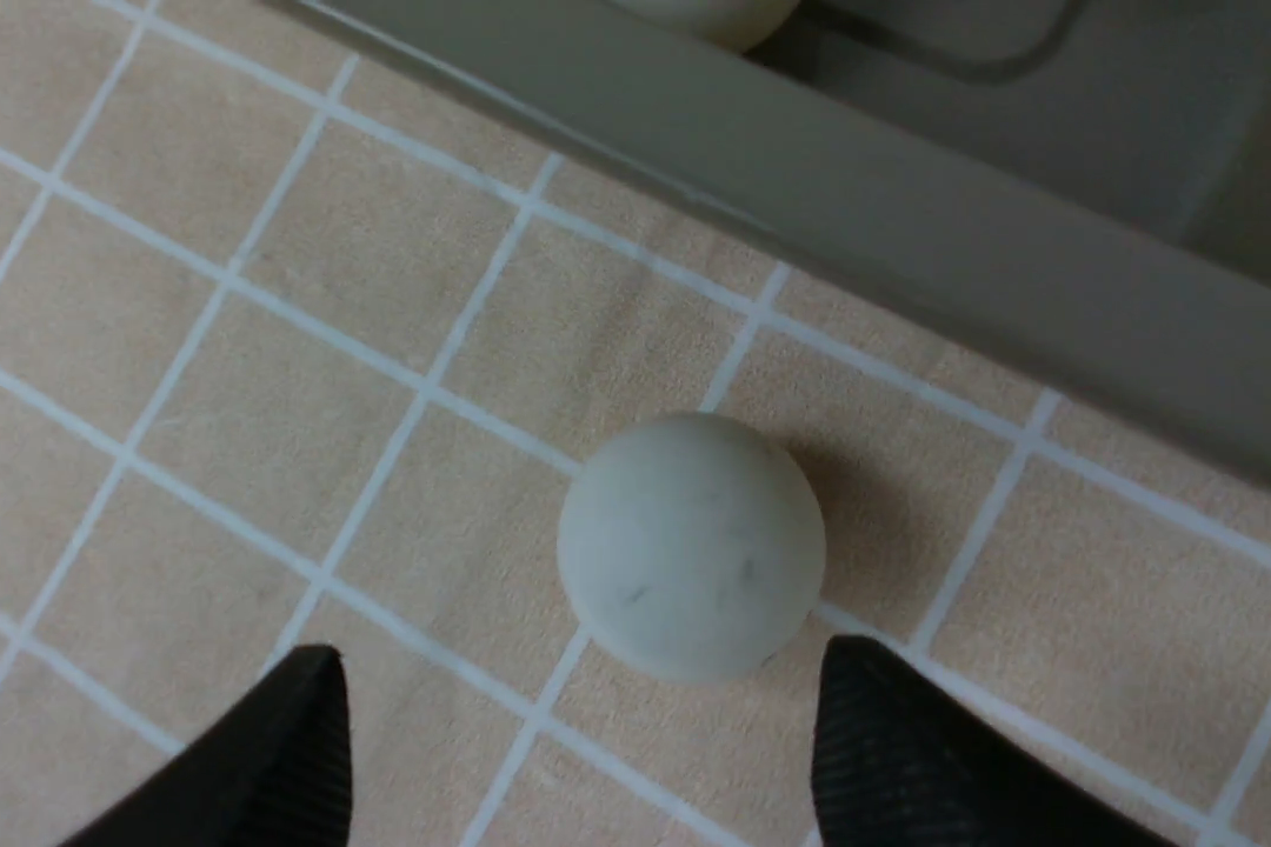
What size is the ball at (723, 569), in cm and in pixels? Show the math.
Physical size ≈ 3.8 cm
Endpoints: (580, 472), (802, 623)
Size in pixels = √((802 − 580)² + (623 − 472)²) = 268 px
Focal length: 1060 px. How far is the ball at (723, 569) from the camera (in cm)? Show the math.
Depth = focal length × physical size ÷ size in pixels = 1060 × 3.8 ÷ 268 = 15.0 cm
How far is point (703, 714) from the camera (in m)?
0.177
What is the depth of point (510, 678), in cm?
18.5
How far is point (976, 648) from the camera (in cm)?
17.0
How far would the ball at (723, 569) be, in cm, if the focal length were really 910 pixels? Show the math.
Depth = focal length × physical size ÷ size in pixels = 910 × 3.8 ÷ 268 = 12.9 cm
